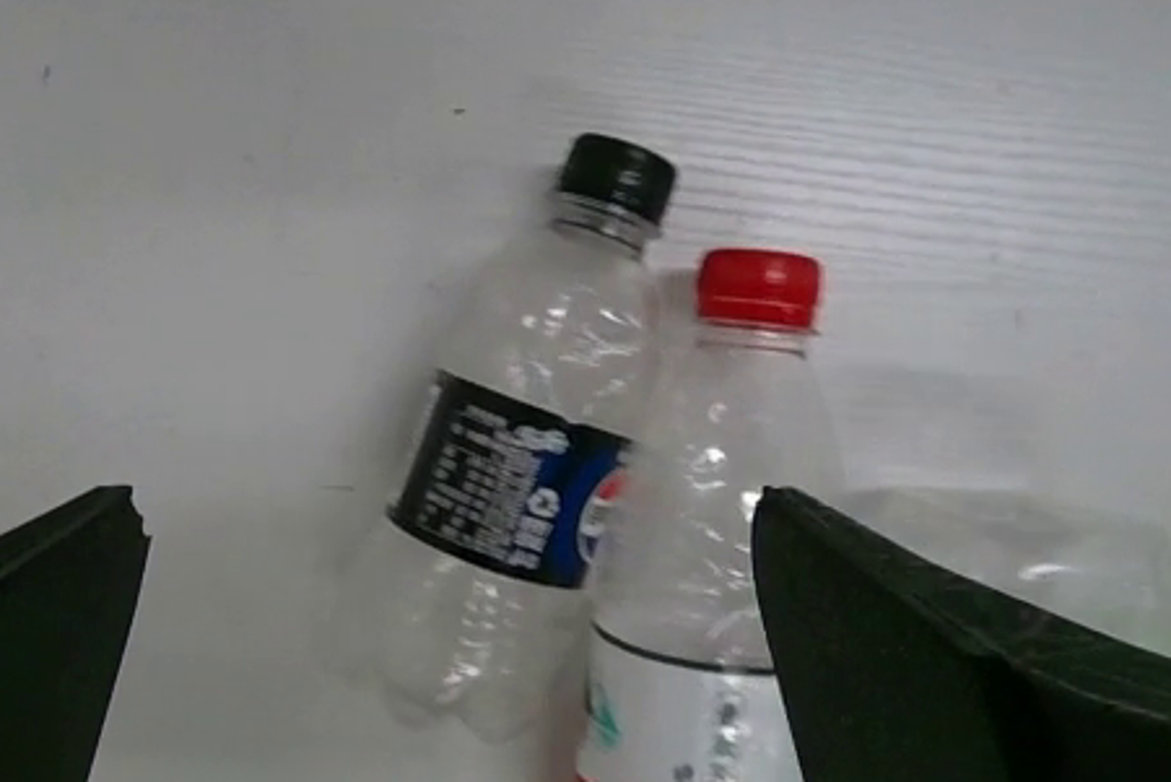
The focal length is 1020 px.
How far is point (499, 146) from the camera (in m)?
0.295
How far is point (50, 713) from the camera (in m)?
0.119
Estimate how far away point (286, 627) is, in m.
0.307
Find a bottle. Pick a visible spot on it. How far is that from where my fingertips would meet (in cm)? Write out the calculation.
Where the fingertips would meet: at (442, 507), depth ≈ 14.9 cm
Bottle: at (466, 601), depth ≈ 25.1 cm
Forward = object depth − fingertip depth = 25.1 − 14.9 = 10.2 cm
Right of the fingertips ≈ 0.2 cm
Down from the fingertips ≈ 3.4 cm
Total distance = √(forward² + right² + down²) = √(10.2² + 0.2² + 3.4²) = 10.8 cm
